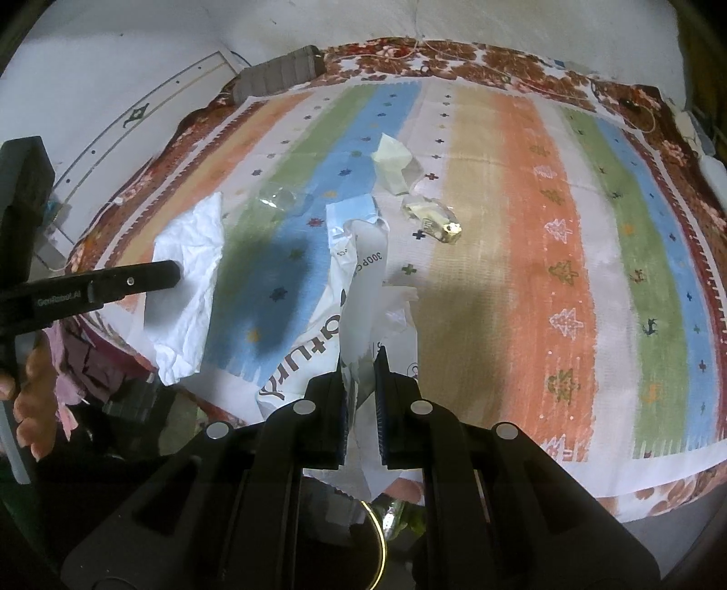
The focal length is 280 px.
The vector from the spot at pixel (x=376, y=328) to the white printed plastic bag near (x=358, y=291) has a length of 1.8 cm.
The depth of the white printed plastic bag near (x=358, y=291) is 12.5 cm.
The distance separating the spot at pixel (x=484, y=409) and the spot at pixel (x=343, y=62) is roughly 114.4 cm.
The distance between the lens and the spot at pixel (x=205, y=265) is 17.5 cm.
Given the spot at pixel (x=343, y=62) and the spot at pixel (x=376, y=328), the farther one from the lens is the spot at pixel (x=343, y=62).
The segment joining the spot at pixel (x=254, y=287) and the spot at pixel (x=205, y=265) has a length of 17.3 cm.
The spot at pixel (x=196, y=133) is at a depth of 76.3 cm.
